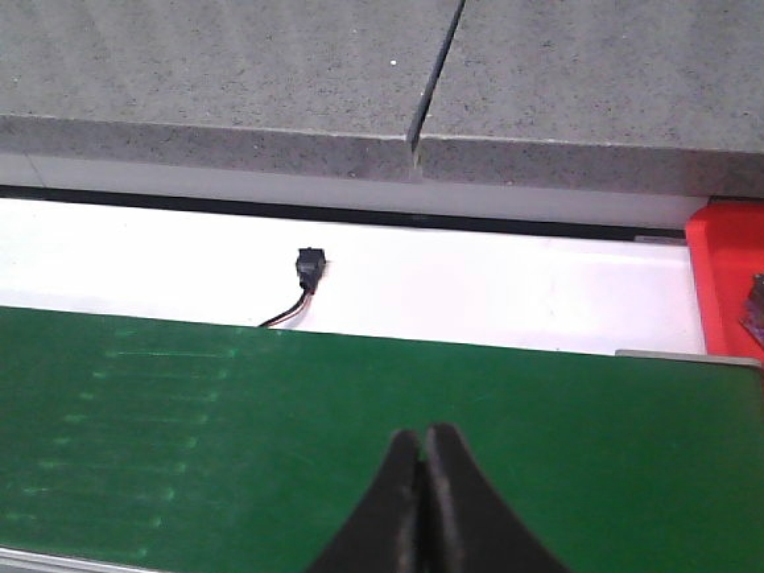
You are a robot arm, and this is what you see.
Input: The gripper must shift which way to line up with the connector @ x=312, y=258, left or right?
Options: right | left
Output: left
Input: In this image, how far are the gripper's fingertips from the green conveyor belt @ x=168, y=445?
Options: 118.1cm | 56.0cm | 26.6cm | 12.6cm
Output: 26.6cm
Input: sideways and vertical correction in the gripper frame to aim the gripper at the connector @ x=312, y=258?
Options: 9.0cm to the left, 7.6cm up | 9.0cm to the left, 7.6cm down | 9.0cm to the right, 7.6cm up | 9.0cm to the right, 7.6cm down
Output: 9.0cm to the left, 7.6cm down
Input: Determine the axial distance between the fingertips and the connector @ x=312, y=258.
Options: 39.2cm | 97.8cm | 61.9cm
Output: 39.2cm
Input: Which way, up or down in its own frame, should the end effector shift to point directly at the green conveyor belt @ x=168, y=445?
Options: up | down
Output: down
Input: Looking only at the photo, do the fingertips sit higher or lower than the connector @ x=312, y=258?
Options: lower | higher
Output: lower
